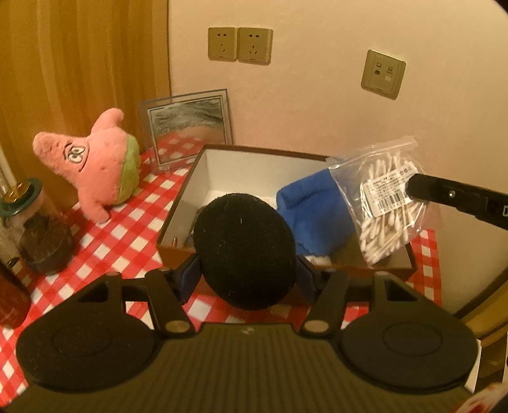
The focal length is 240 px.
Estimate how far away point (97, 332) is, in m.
0.049
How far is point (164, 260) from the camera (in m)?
0.275
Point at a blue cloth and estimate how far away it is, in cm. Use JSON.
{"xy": [311, 204], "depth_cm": 41.3}
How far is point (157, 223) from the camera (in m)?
0.435
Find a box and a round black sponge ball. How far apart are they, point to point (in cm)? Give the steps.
Box: at (221, 169), depth ~ 47.0 cm
Round black sponge ball: at (244, 244), depth ~ 13.7 cm
Offset across the image ~ 10.2 cm
Depth offset = 47.0 - 13.7 = 33.3 cm
Total distance = sqrt(offset across the image**2 + depth offset**2) = sqrt(10.2**2 + 33.3**2) = 34.8 cm
